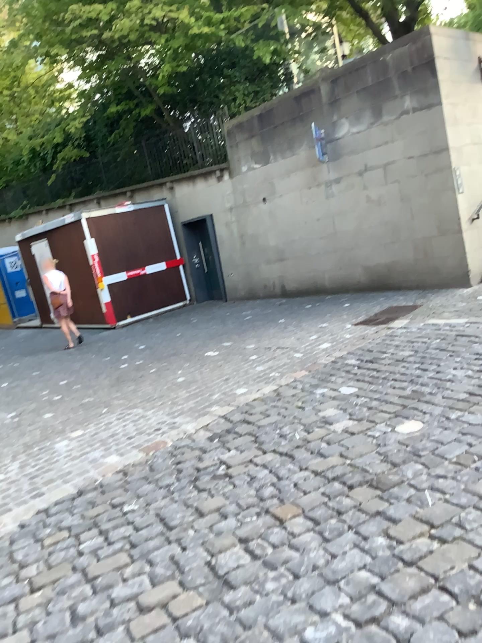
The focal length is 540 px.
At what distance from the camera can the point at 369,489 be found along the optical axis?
2.63 m

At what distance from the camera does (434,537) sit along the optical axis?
7.03 feet

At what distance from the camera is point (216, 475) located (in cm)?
325

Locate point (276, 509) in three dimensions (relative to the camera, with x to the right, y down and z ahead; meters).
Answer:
(0.18, 0.97, 2.66)

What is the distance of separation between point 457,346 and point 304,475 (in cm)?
243

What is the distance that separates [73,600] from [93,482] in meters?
1.30

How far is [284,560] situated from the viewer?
2.23 meters

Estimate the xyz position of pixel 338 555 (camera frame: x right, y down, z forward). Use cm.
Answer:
(40, 98, 218)

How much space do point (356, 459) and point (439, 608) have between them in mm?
1242

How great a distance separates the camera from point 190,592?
2150 mm

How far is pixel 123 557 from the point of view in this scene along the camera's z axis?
2.51 meters

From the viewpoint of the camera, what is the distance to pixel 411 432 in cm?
320

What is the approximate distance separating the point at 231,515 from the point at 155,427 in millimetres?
1807

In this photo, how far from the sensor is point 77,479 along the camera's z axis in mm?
3625

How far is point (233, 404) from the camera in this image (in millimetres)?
4582

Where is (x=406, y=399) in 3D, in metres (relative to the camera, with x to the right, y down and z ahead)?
(1.18, 0.60, 3.77)
